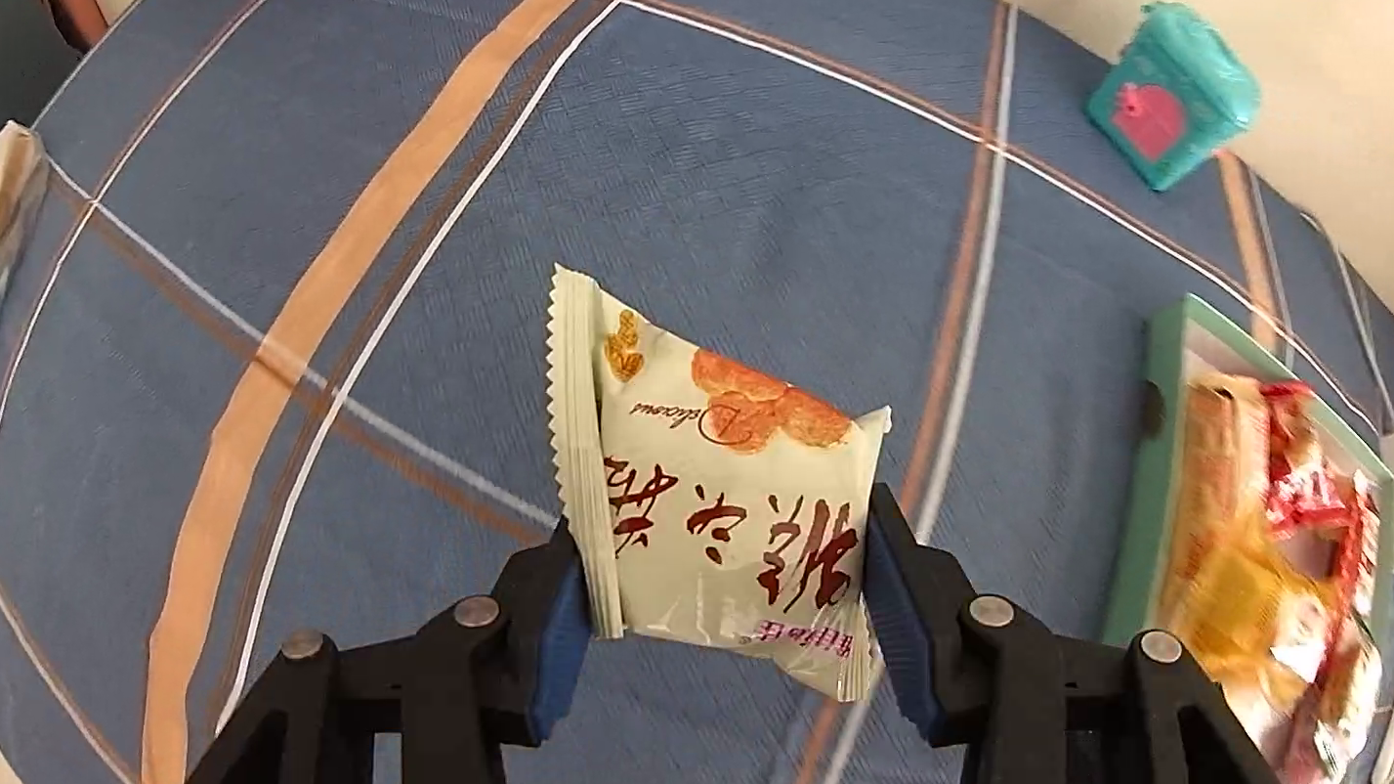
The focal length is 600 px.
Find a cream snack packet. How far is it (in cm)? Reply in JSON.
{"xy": [715, 492], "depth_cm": 10.0}
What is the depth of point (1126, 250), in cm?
25.2
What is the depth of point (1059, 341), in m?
0.225
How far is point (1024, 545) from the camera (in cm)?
19.3
